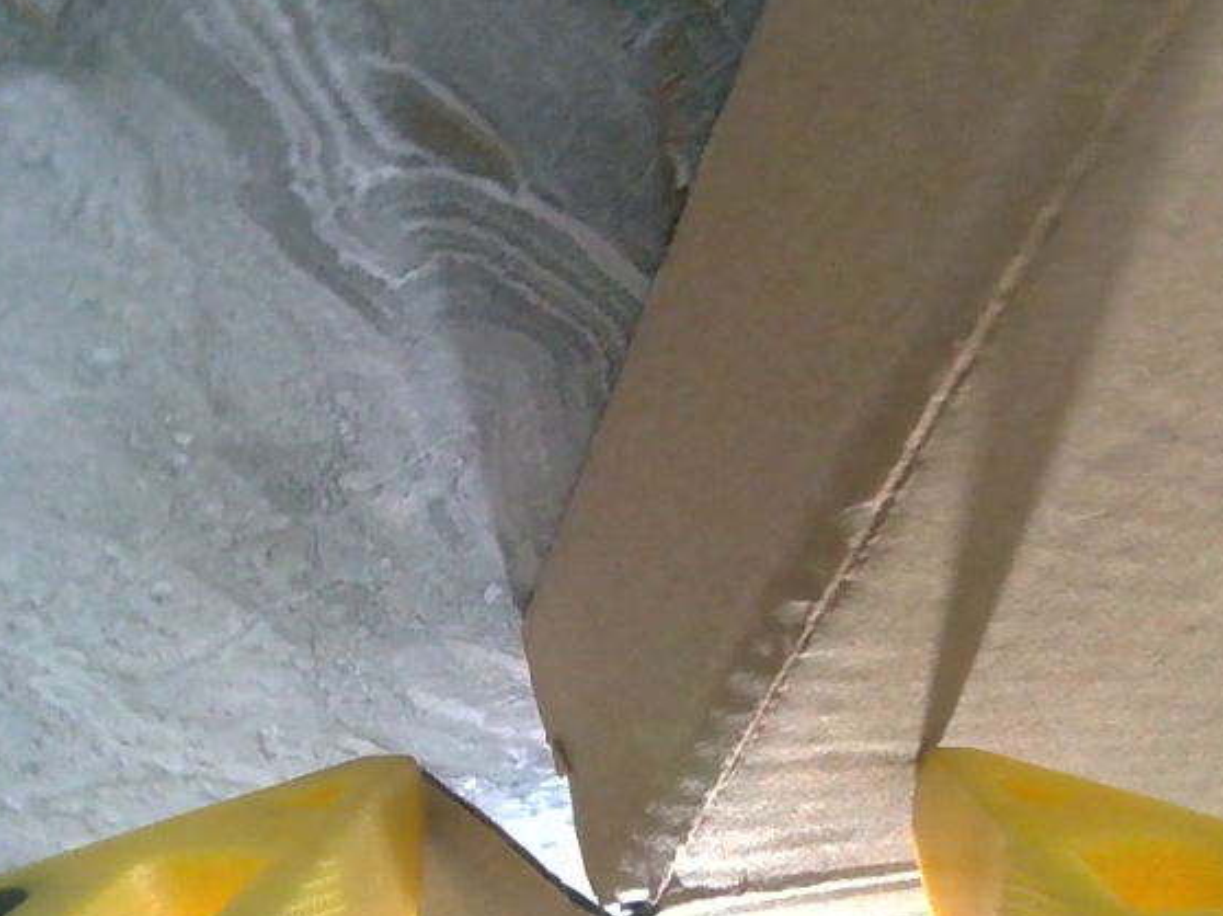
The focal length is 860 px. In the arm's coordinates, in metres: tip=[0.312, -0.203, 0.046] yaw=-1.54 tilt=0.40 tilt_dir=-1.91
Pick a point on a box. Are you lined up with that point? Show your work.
Box: at (965, 456)
Spot straight below the gripper: (665, 798)
Offset right in the image ≈ 0.022 m
Offset up in the image ≈ 0.043 m
Image right, in the arm's axes = (cos(yaw), sin(yaw)) = (cos(-1.54), sin(-1.54)) = (0.031, -1.000)
Image up, in the arm's axes = (-sin(yaw), cos(yaw)) = (1.000, 0.031)
Move = offset right · image right + offset up · image up = 0.022 · (0.031, -1.000) + 0.043 · (1.000, 0.031) = (0.044, -0.021) m
New position = tip + move = (0.312, -0.203) + (0.044, -0.021) = (0.356, -0.224) m
Length of the move = √(0.044² + (-0.021)²) = 0.049 m
Lined up (within 0.02 m)? 0.049 ≥ 0.02, so no
